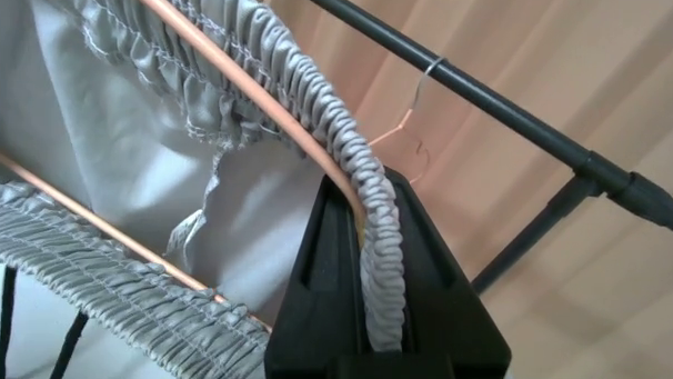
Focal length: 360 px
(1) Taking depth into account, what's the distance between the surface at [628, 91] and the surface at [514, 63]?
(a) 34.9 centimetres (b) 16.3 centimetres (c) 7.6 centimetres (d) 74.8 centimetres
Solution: (b)
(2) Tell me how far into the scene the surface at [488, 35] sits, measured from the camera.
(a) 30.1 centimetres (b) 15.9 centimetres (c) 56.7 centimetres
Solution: (c)
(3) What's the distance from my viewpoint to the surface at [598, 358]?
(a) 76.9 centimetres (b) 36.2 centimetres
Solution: (a)
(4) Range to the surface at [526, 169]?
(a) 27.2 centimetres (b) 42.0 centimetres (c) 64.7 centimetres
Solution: (c)
